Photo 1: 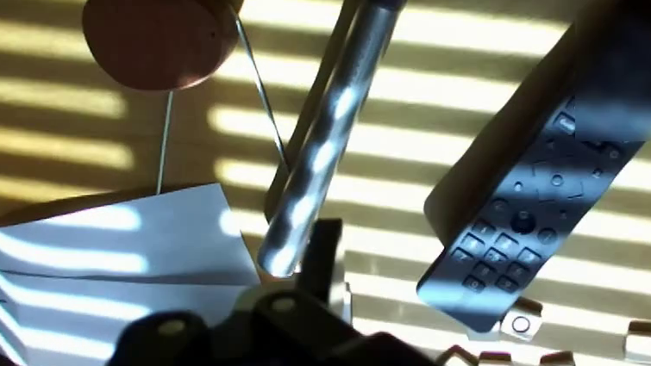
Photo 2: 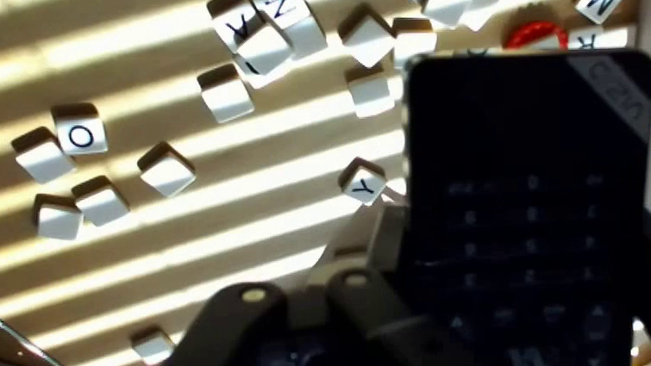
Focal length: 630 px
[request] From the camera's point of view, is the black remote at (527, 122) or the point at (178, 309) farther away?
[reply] the point at (178, 309)
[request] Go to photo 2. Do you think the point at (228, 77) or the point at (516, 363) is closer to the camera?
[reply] the point at (516, 363)
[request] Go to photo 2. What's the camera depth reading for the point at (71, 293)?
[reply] about 0.364 m
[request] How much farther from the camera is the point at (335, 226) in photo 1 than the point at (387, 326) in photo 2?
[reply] 0.044 m
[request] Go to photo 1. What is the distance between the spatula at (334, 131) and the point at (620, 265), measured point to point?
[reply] about 0.165 m
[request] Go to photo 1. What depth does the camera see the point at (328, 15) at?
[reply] about 0.297 m
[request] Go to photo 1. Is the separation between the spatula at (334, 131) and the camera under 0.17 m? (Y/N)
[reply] N
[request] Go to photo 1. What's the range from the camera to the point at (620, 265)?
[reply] about 0.316 m
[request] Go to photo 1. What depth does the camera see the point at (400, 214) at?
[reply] about 0.336 m
